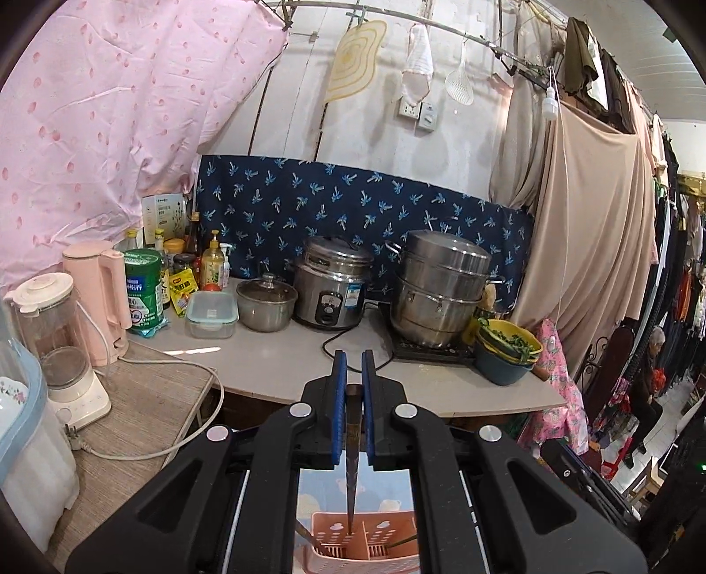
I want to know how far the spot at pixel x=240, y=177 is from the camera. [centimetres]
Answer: 92.7
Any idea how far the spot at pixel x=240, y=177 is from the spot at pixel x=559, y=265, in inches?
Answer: 54.3
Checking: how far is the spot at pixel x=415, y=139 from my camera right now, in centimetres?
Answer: 102.2
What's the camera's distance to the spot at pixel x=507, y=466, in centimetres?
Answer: 5.0
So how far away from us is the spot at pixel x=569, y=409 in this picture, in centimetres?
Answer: 73.6
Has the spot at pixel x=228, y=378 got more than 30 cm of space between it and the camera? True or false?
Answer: True
